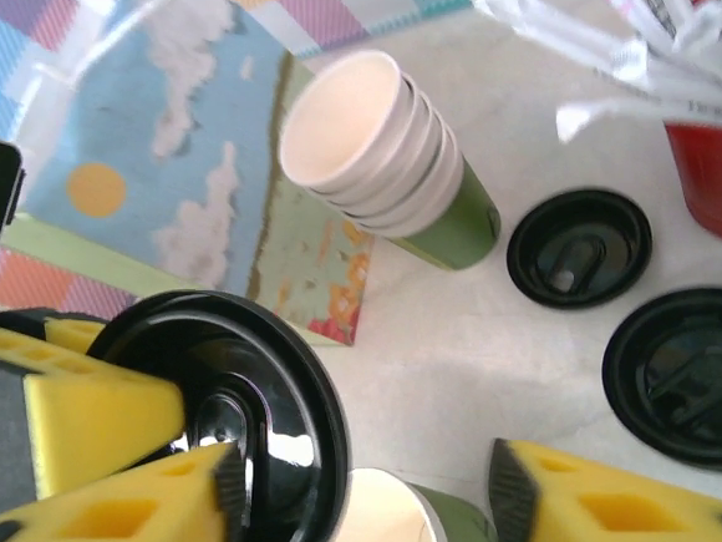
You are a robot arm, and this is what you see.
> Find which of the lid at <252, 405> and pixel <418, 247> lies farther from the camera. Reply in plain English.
Farther: pixel <418, 247>
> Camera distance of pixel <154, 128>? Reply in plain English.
That's 30.2 centimeters.
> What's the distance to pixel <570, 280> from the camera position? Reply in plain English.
I'd say 33.0 centimeters.
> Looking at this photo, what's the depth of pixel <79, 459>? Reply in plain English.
Around 12.5 centimeters.
